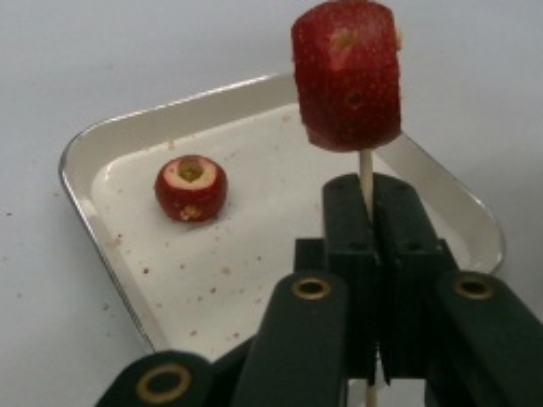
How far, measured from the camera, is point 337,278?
72mm

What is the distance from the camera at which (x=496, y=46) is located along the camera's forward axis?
34.4 centimetres

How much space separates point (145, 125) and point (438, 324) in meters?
0.185

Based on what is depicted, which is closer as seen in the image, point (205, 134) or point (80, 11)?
point (205, 134)

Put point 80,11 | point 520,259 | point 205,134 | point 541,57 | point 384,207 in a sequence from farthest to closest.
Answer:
1. point 541,57
2. point 80,11
3. point 205,134
4. point 520,259
5. point 384,207

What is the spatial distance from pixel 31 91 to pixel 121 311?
141mm

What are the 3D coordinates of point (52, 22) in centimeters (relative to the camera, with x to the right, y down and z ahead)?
(-13.3, -11.1, 29.5)

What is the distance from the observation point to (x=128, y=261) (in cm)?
18.7

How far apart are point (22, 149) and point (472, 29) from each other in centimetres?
32.9

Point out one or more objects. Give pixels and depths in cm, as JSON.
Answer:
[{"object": "metal tray", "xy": [91, 151], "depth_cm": 21.0}]

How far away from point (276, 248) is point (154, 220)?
0.052 m

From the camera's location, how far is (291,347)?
2.33 inches

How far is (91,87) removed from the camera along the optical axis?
258 mm

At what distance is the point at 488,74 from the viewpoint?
31.6cm

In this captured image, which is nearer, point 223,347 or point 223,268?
point 223,347

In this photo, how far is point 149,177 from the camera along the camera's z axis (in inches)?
8.52

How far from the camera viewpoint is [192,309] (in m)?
0.176

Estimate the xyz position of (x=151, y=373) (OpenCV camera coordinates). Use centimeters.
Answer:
(-1.5, 2.1, 6.0)
